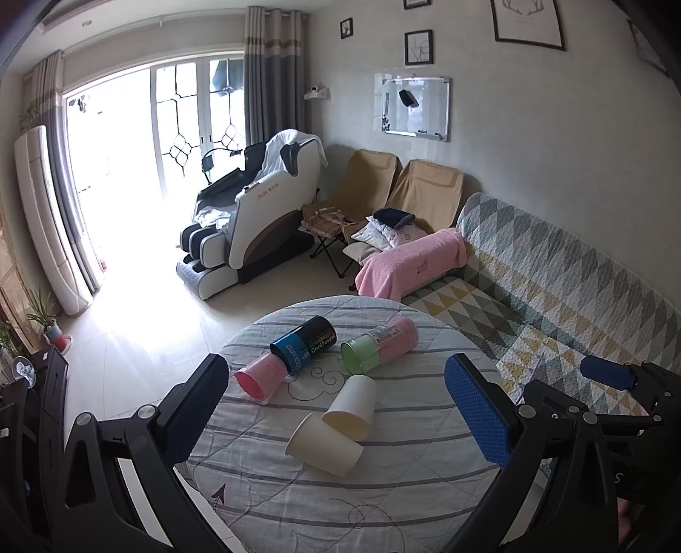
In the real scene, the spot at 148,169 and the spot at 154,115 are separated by 22.8in, point to point.
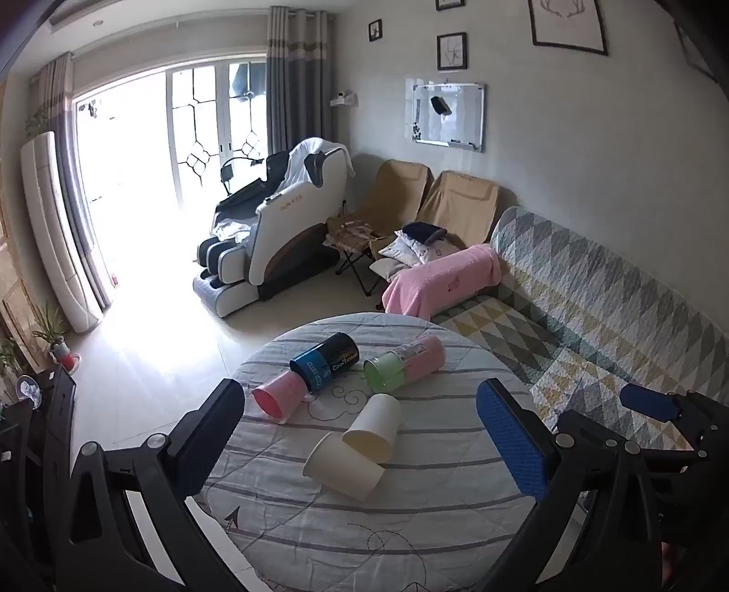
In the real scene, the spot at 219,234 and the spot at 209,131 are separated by 45.7in, point to point.
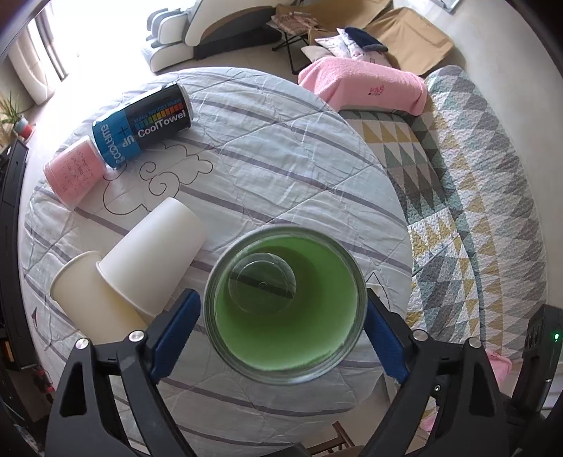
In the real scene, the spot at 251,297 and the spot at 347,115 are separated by 31.4in, point to point.
